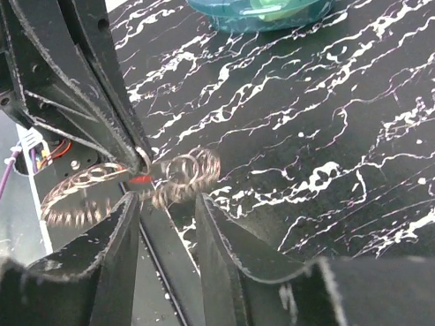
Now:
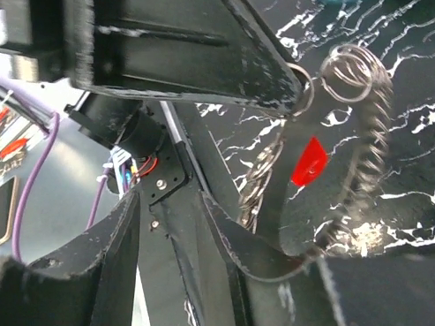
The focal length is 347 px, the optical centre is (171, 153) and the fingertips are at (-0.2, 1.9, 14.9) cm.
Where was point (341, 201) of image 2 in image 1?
[226, 176]
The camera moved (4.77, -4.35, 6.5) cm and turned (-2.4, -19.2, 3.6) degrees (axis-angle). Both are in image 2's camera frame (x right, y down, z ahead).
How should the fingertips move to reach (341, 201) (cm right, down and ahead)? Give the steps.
Same point in image 1: (226, 176)
Lens distortion: small
Corrected for the turn = (226, 176) rotated by (2.4, 19.2, -3.6) degrees = (358, 155)
Parallax in y = 155 - 201 = -46 px
Pixels from centre = 155 - 153 = 2 px
Depth = (focal length * move down - pixels from centre * move ahead) / parallax = (347 * (-4.35) - 2 * 6.5) / (-46) = (-1509.45 - 13) / (-46) = -1522.45 / (-46) = 33.1 cm
Right of the camera = (x - centre x) * depth / focal length = (341 - 171) * 33.1 / 347 = 16.2 cm
Down from the camera = (y - centre y) * depth / focal length = (201 - 153) * 33.1 / 347 = 4.6 cm
From the fingertips = (right, down, depth) - fingertips = (16.2, 4.6, 33.1) - (-0.2, 1.9, 14.9) = (16.4, 2.7, 18.2) cm
Would closing now pinch that exact spot? no
